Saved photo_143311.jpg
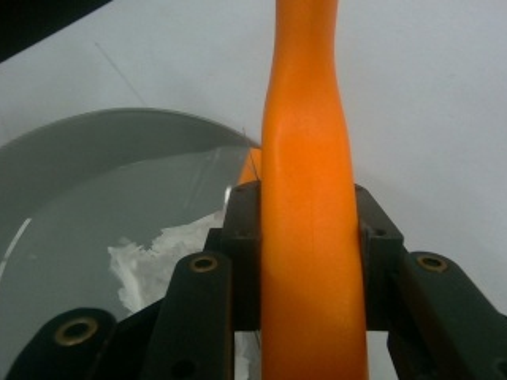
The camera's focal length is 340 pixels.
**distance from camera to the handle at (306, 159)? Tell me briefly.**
The scene depth at the handle at (306, 159) is 0.087 metres.

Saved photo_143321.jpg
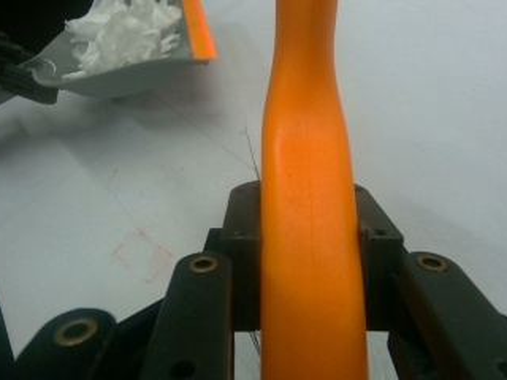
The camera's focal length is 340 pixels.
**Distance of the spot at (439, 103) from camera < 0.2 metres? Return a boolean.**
False

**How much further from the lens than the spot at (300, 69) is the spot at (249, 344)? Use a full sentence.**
Along the viewing axis, the spot at (249, 344) lies beyond the spot at (300, 69) by 0.093 metres.

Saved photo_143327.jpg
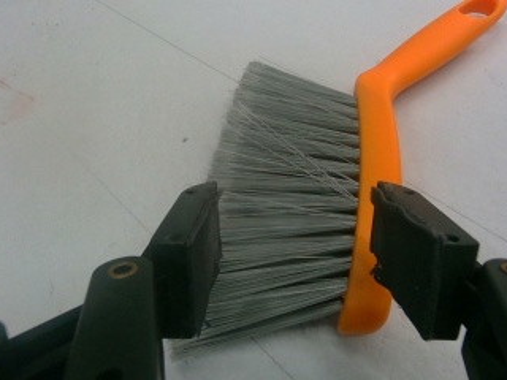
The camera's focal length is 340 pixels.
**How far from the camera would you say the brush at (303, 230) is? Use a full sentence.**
The camera sees the brush at (303, 230) at a depth of 0.125 metres.

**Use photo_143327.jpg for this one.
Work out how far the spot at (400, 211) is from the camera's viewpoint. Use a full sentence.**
The distance between the lens and the spot at (400, 211) is 0.081 metres.

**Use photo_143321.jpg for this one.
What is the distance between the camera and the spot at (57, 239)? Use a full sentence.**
Looking through the camera, the spot at (57, 239) is about 0.275 metres away.

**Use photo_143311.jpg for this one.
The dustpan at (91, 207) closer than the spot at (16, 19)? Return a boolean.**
True

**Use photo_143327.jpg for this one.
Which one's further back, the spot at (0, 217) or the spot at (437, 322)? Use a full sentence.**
Of the pair the spot at (0, 217) and the spot at (437, 322), the one farther out is the spot at (0, 217).

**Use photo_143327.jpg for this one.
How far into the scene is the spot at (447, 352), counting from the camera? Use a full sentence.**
The picture puts the spot at (447, 352) at a depth of 0.117 metres.

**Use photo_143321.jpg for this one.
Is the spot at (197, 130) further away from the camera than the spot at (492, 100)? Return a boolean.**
True

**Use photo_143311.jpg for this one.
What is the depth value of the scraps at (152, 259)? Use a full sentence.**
The scraps at (152, 259) have a depth from the camera of 0.179 metres.

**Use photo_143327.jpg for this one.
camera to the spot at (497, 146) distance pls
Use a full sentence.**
The distance from the camera to the spot at (497, 146) is 0.154 metres.

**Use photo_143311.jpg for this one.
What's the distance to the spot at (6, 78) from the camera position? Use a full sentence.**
From the lens, the spot at (6, 78) is about 0.290 metres away.

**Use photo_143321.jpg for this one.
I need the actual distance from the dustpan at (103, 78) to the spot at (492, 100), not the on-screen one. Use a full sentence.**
distance from the dustpan at (103, 78) to the spot at (492, 100) is roughly 0.287 metres

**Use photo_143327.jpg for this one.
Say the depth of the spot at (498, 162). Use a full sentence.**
The picture puts the spot at (498, 162) at a depth of 0.150 metres.

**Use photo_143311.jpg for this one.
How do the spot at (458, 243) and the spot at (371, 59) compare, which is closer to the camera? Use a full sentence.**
Looking at the spot at (458, 243) and the spot at (371, 59), the camera sits closer to the spot at (458, 243).

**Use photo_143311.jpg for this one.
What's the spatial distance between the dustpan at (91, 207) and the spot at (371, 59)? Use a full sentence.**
distance from the dustpan at (91, 207) to the spot at (371, 59) is roughly 0.190 metres

